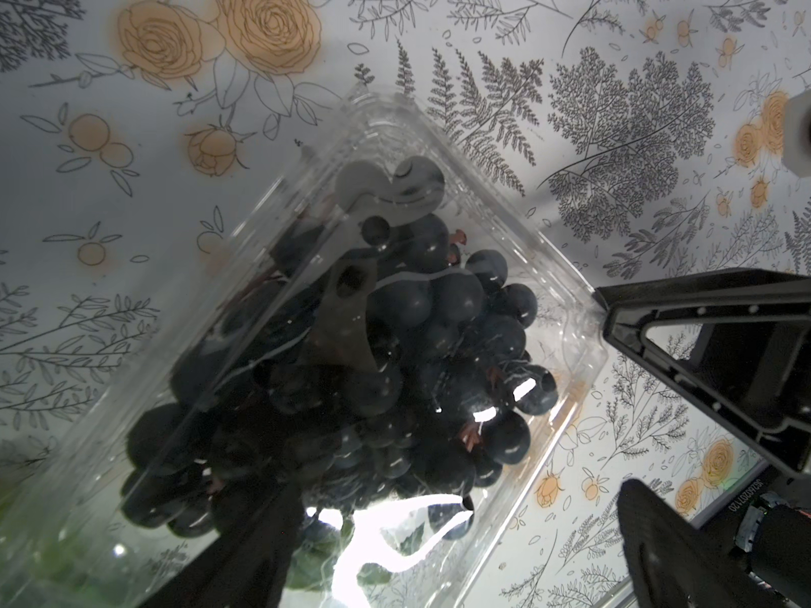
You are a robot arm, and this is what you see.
With the gripper as reference, the leaf seen at (230, 72) sits to the left.
The approach-axis offset between the TCP and the leaf seen at (230, 72) is 10.4 cm.
